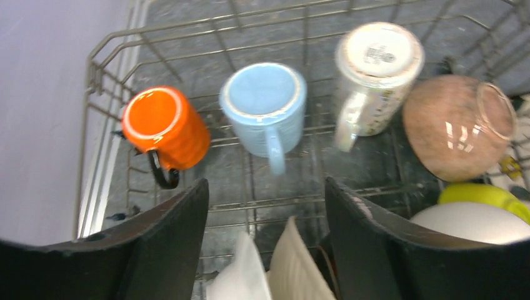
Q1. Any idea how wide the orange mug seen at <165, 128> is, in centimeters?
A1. 8.0cm

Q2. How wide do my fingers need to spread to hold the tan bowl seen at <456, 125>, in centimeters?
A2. 11.8cm

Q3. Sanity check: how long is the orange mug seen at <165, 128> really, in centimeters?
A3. 11.5cm

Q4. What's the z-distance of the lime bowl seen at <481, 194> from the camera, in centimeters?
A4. 28.5cm

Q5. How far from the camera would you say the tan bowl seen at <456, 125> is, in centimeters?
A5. 27.1cm

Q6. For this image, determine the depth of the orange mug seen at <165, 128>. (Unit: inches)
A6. 12.2in

